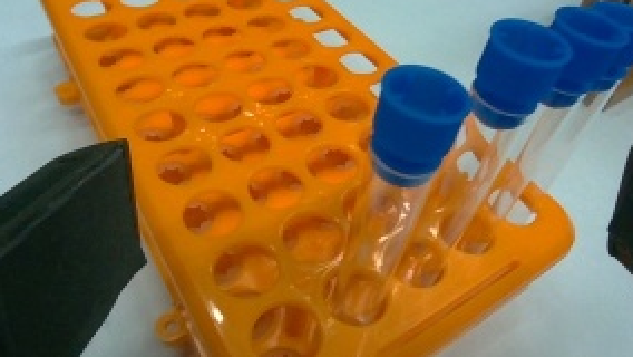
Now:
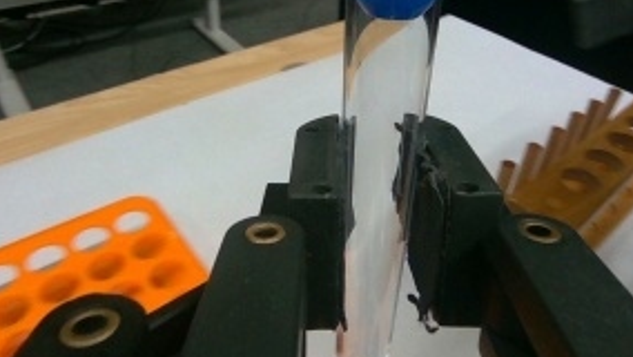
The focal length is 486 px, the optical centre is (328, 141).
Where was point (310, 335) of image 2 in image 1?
hidden
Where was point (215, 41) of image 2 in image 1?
out of view
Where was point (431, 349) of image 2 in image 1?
hidden
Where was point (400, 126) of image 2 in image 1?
moved
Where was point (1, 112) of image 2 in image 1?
out of view
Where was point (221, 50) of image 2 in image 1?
out of view
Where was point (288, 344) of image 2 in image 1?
on the gripper
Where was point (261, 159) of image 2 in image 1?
out of view
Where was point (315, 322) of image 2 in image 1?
on the gripper
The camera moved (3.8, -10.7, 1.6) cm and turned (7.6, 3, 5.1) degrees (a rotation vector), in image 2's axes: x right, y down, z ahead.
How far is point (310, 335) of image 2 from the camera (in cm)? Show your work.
Same point in image 1: hidden, so can't triangulate
Depth ≈ 27.4 cm
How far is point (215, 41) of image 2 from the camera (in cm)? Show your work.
Same point in image 1: out of view, so can't triangulate
Depth ≈ 188.3 cm
